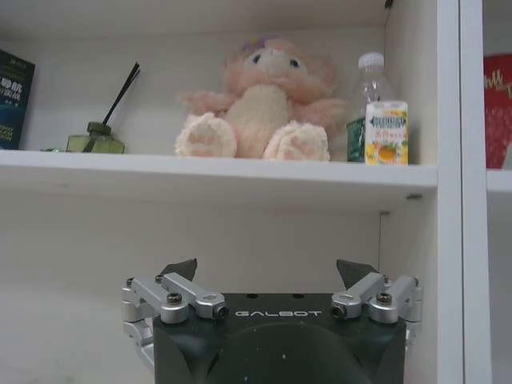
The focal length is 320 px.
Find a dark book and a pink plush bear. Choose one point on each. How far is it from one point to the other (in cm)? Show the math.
Dark book: at (17, 71), depth ≈ 63.5 cm
Pink plush bear: at (276, 114), depth ≈ 43.3 cm
Offset across the image ≈ 53.2 cm
Depth offset = 63.5 - 43.3 = 20.2 cm
Distance = sqrt(offset across the image^2 + depth offset^2) = sqrt(53.2^2 + 20.2^2) = 56.9 cm
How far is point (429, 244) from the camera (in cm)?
27.6
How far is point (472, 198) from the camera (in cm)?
25.8
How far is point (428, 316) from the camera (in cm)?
26.8
